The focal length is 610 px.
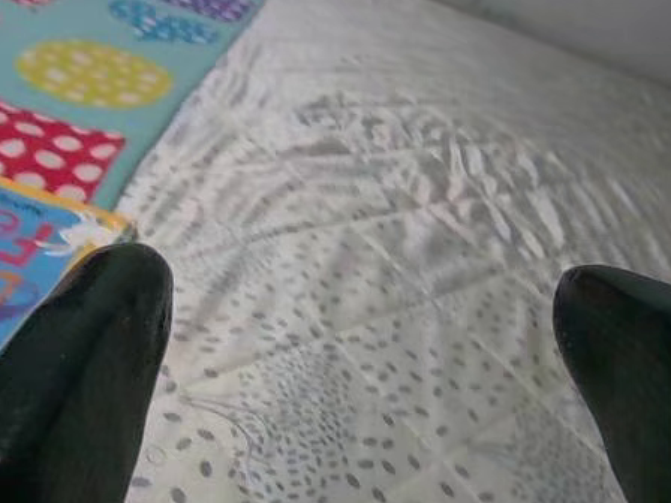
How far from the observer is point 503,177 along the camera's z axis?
0.669m

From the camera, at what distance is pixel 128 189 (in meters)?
0.437

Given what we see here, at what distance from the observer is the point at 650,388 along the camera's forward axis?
0.076 meters

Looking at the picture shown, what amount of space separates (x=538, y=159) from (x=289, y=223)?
41.6 cm

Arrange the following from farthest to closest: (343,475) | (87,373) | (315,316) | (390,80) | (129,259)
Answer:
1. (390,80)
2. (315,316)
3. (343,475)
4. (129,259)
5. (87,373)

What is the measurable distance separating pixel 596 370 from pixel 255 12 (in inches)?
34.18

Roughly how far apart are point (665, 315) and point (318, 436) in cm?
25.8

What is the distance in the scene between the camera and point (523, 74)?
1.089 meters

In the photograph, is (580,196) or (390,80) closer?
(580,196)

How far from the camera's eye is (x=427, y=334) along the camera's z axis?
0.410 metres

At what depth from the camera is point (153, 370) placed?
0.093 meters

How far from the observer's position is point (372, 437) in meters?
0.325

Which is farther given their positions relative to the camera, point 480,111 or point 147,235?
point 480,111

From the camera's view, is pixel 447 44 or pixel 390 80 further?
pixel 447 44

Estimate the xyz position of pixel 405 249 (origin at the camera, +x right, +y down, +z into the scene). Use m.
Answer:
(0.055, -0.002, 0.488)

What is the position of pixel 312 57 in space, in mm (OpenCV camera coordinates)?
(-30, -252, 790)

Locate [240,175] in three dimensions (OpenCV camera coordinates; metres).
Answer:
(-0.078, -0.062, 0.499)

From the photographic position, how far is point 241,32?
781 mm

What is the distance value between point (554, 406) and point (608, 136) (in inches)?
26.73

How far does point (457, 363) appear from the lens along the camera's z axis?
395mm

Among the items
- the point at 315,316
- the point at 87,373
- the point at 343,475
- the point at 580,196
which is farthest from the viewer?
the point at 580,196

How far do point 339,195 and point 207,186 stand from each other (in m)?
0.115

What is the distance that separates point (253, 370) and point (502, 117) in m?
0.629
